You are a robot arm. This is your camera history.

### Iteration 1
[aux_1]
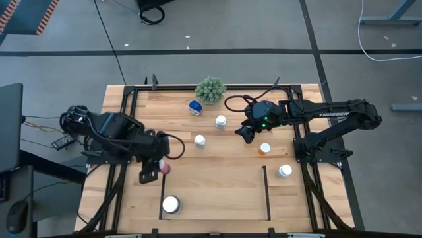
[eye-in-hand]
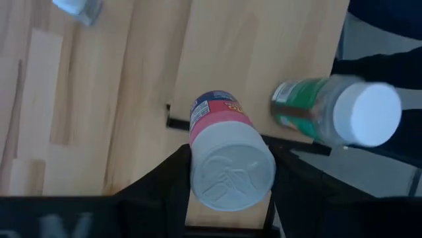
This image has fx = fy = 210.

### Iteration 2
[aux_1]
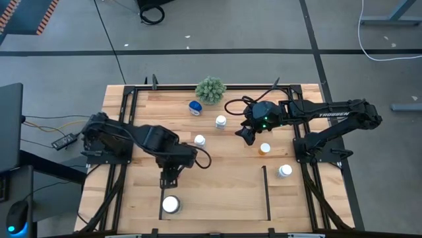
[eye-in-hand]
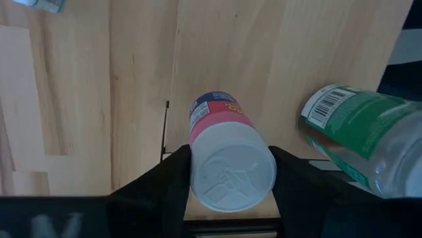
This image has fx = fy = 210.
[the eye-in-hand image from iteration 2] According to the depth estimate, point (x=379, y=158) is 12.7 centimeters from the camera.

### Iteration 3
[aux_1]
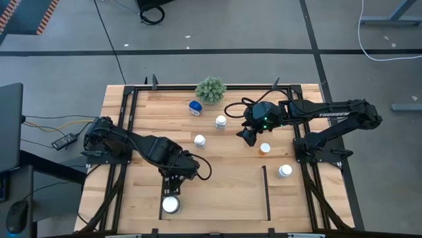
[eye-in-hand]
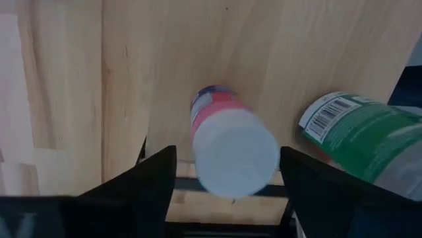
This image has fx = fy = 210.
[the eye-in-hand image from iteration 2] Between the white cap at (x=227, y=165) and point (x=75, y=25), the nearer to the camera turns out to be the white cap at (x=227, y=165).
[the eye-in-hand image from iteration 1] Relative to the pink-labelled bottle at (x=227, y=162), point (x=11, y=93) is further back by 24.0 centimeters.
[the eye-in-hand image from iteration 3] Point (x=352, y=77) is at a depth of 17.8 centimeters.
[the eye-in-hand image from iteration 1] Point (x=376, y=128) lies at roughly 17.7 centimeters from the camera.
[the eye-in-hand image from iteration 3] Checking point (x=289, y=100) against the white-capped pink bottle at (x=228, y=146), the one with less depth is the white-capped pink bottle at (x=228, y=146).
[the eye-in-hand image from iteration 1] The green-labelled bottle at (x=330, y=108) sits 18.4 centimeters from the camera.
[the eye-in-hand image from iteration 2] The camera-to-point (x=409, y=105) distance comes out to 12.5 centimeters.
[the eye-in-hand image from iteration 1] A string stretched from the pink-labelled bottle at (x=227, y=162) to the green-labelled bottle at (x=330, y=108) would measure 13.9 centimeters.
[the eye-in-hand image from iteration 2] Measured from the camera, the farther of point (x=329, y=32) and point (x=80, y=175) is point (x=80, y=175).
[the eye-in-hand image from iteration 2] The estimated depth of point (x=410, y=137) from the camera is 11.5 centimeters.
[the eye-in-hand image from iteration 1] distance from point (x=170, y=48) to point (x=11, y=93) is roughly 25.6 centimeters
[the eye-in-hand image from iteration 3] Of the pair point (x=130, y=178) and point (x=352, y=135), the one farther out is point (x=352, y=135).
